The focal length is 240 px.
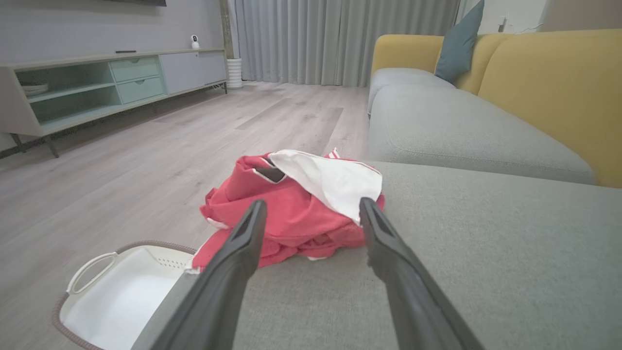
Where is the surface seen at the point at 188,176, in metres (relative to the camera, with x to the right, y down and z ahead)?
(-0.614, -0.046, 1.186)

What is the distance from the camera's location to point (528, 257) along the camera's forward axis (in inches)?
10.12

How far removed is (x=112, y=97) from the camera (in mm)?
1661

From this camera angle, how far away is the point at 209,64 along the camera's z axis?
100.67 inches

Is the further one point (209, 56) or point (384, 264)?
point (209, 56)

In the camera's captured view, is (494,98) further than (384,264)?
Yes

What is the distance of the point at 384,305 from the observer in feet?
0.72

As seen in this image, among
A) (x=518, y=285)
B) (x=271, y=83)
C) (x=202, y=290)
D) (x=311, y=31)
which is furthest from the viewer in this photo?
(x=271, y=83)

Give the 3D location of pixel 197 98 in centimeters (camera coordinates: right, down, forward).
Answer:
(-129.1, -98.6, 267.3)

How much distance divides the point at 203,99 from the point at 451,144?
274.1 centimetres

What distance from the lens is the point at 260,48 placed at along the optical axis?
3.67m

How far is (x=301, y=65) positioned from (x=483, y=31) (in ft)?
7.78

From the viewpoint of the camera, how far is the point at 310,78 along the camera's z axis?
12.203ft

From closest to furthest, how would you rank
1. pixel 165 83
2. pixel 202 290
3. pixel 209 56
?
1. pixel 202 290
2. pixel 165 83
3. pixel 209 56

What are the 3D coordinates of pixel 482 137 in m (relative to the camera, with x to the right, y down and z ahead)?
(0.489, -0.136, 0.662)

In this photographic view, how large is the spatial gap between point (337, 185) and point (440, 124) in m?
0.63

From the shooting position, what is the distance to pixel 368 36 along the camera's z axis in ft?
10.78

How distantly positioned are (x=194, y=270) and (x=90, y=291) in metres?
0.43

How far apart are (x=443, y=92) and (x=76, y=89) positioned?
7.156 ft

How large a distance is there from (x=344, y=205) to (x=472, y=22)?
1981mm

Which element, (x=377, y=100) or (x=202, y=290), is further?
(x=377, y=100)

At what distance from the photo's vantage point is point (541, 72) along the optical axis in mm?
888

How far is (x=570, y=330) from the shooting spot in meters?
0.19
